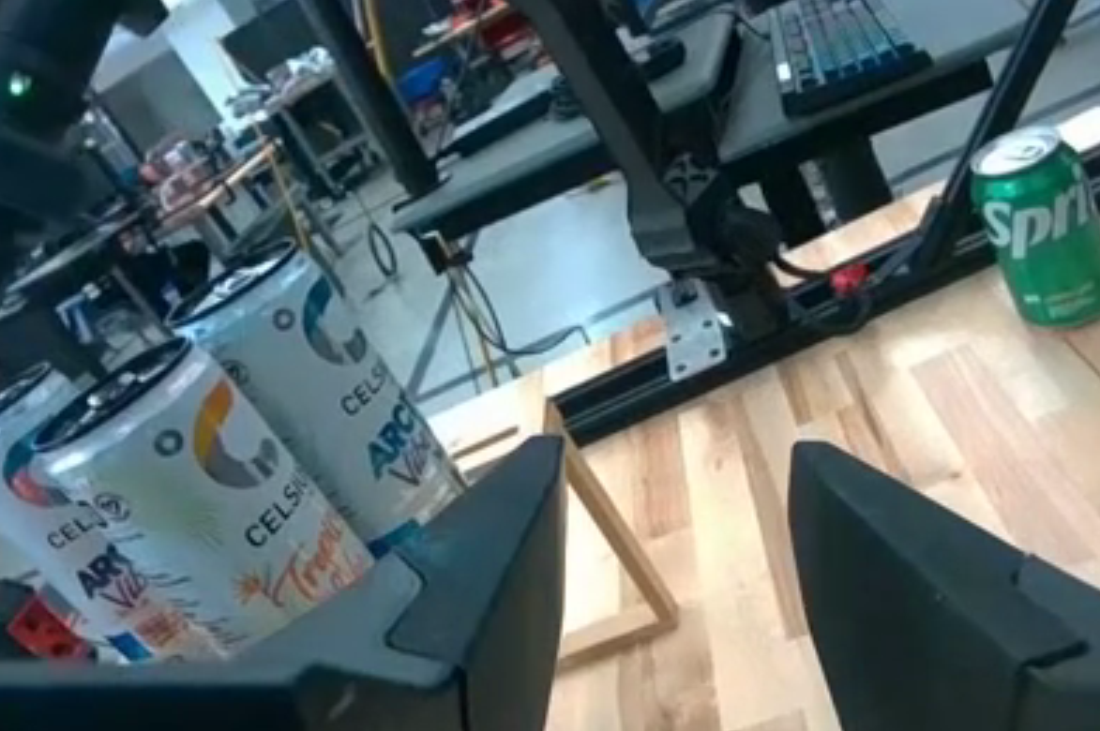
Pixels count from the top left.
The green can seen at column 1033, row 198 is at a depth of fifty-five centimetres.
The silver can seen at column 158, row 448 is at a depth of twenty-six centimetres.
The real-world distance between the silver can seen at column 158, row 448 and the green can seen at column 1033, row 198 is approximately fifty centimetres.
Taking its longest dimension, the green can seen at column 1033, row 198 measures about thirteen centimetres.
